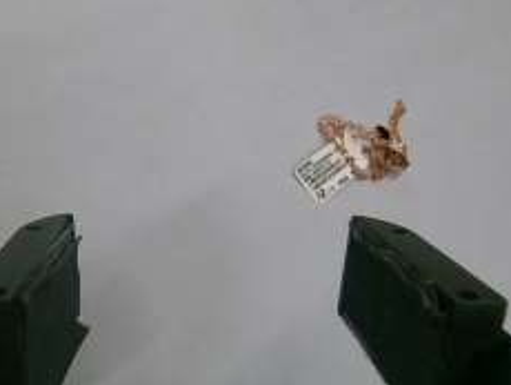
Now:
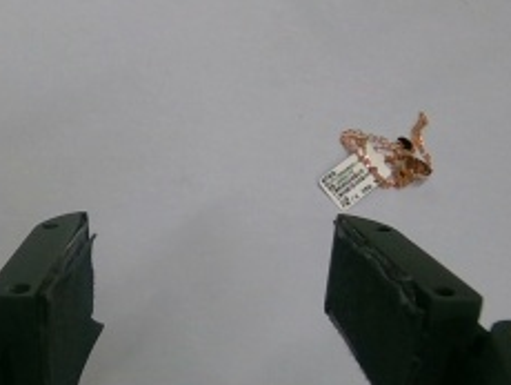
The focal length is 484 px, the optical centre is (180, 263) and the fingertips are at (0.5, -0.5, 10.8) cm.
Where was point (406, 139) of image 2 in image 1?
[384, 128]
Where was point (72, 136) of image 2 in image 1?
[24, 112]
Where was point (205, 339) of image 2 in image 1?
[180, 339]
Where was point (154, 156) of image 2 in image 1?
[118, 138]
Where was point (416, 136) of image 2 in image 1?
[394, 125]
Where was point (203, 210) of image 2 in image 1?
[172, 199]
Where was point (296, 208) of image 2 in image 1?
[271, 199]
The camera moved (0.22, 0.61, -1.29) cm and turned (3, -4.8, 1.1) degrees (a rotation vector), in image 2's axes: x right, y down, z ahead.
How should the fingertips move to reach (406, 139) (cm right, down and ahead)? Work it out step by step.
Same point in image 1: (384, 128)
Lens distortion: small
Corrected for the turn = (384, 128) rotated by (-3, 4.8, -1.1) degrees = (428, 146)
Disparity in x = 428 - 406 = 22 px
Pixels from centre = 428 - 180 = 248 px
Depth = (focal length · move right - pixels from centre · move ahead) / disparity = (484 · 0.22 - 248 · (-1.29)) / 22 = (106.48 - (-319.92)) / 22 = 426.4 / 22 = 19.4 cm
Right of the camera = (x - centre x) · depth / focal length = (406 - 180) · 19.4 / 484 = 9.1 cm
Down from the camera = (y - centre y) · depth / focal length = (139 - 263) · 19.4 / 484 = -5.0 cm
Offset = (right, down, depth) - fingertips = (9.1, -5.0, 19.4) - (0.5, -0.5, 10.8) = (8.6, -4.5, 8.6) cm
If I closed now, would that point be between the fingertips? no
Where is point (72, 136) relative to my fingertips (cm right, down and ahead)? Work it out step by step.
Same point in image 1: (24, 112)
Lens distortion: small, but there's too little parallax to triangulate reliably
Depth by eye ≈ 16.7 cm
Right of the camera = (x - centre x) · depth / focal length = (72 - 180) · 16.7 / 484 = -3.7 cm
Down from the camera = (y - centre y) · depth / focal length = (136 - 263) · 16.7 / 484 = -4.4 cm
Offset = (right, down, depth) - fingertips = (-3.7, -4.4, 16.7) - (0.5, -0.5, 10.8) = (-4.2, -3.9, 5.9) cm
If I closed now, would that point be between the fingertips? no
